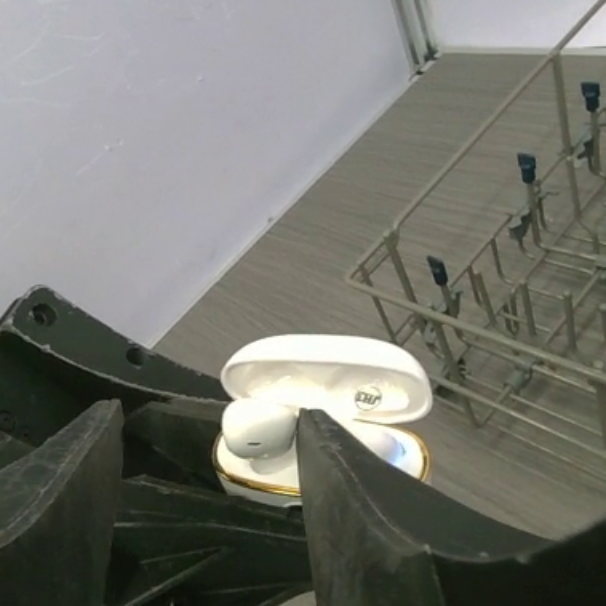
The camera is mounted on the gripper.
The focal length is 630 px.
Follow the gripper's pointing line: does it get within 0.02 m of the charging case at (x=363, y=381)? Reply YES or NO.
NO
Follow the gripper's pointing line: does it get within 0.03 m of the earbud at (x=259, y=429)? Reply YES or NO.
YES
